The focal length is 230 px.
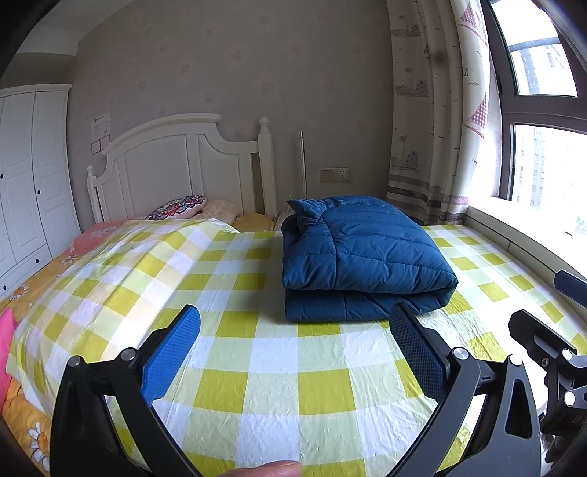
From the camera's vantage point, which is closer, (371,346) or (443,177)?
(371,346)

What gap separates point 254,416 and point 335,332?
0.456 feet

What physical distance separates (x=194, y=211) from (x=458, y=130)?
1107 mm

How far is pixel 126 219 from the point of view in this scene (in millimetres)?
1253

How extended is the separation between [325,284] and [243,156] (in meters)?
1.070

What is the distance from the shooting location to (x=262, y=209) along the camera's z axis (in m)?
1.247

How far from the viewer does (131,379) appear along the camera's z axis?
1.89 inches

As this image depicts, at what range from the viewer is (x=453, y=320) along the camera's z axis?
0.811ft

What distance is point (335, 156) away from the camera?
1.159 meters

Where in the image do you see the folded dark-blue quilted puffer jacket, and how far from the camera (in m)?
(360, 257), 0.244 m

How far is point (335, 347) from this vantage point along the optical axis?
23.5 centimetres

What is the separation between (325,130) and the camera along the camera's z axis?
1.105 meters

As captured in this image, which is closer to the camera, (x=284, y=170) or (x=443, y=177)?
(x=443, y=177)

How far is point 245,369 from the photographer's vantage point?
8.29 inches

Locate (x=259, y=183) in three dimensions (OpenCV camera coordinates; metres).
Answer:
(-0.193, -0.324, 1.193)

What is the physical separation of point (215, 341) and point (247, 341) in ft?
0.134

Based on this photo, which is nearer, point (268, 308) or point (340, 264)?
point (340, 264)

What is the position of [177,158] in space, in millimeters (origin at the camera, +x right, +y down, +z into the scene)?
(-681, -491, 1126)

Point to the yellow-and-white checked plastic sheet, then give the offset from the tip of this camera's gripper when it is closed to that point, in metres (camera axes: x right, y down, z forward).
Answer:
(279, 385), offset (-0.015, 0.106, 0.062)
